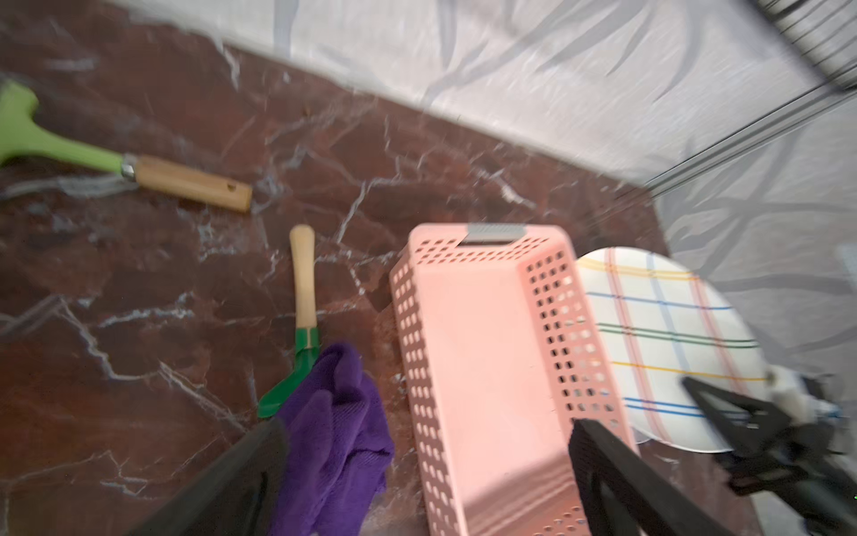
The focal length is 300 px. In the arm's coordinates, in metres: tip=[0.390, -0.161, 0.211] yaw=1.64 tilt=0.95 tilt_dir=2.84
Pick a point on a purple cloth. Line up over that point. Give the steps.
Purple cloth: at (343, 399)
Going straight down, the gripper lands at: (340, 416)
Error right in the image ≈ 0.004 m
Error up in the image ≈ 0.010 m
Image right, in the arm's axes = (cos(yaw), sin(yaw)) = (cos(1.64), sin(1.64)) = (-0.069, 0.998)
Image up, in the arm's axes = (-sin(yaw), cos(yaw)) = (-0.998, -0.069)
Move = error right × image right + error up × image up = 0.004 × (-0.069, 0.998) + 0.010 × (-0.998, -0.069) = (-0.010, 0.003) m
New position = tip + move = (0.390, -0.161) + (-0.010, 0.003) = (0.380, -0.158) m
Distance to move = √((-0.010)² + 0.003²) = 0.010 m
Already lined up (within 0.02 m)? 0.010 < 0.02, so yes
